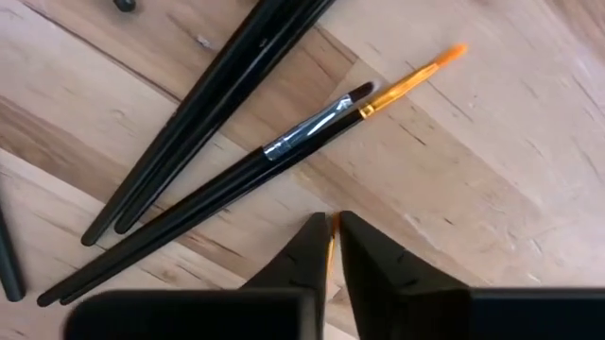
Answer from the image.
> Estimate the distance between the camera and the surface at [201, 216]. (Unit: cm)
around 10.3 centimetres
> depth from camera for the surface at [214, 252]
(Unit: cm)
around 11.2 centimetres
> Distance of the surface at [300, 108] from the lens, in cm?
around 9.4 centimetres
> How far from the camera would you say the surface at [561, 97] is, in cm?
around 9.8 centimetres
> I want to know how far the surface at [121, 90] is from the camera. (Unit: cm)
around 9.0 centimetres
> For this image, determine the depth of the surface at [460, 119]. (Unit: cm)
around 9.9 centimetres
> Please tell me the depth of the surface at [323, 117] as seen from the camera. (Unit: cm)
around 9.3 centimetres
